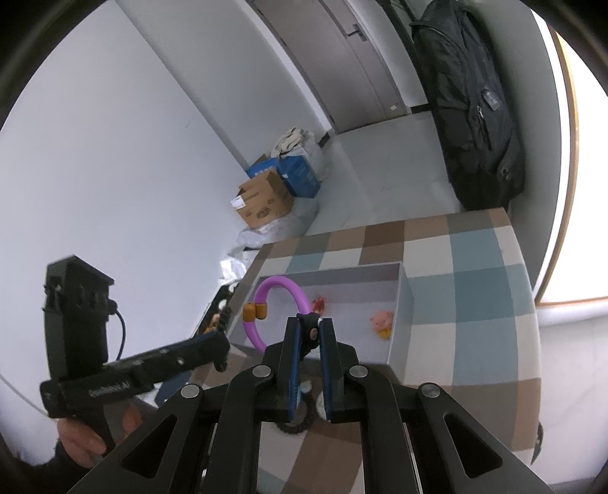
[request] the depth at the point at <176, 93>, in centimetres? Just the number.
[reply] 90.2
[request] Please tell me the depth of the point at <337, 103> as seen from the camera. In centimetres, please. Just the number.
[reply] 204.5
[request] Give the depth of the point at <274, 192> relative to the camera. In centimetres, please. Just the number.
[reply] 114.9
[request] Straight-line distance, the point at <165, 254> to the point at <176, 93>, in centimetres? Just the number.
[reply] 93.0
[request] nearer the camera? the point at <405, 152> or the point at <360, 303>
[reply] point at <360, 303>
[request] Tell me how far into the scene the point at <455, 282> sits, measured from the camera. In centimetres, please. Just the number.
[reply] 21.9
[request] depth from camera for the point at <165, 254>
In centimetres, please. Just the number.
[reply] 94.2
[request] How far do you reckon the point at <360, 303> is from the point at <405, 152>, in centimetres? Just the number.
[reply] 147.2
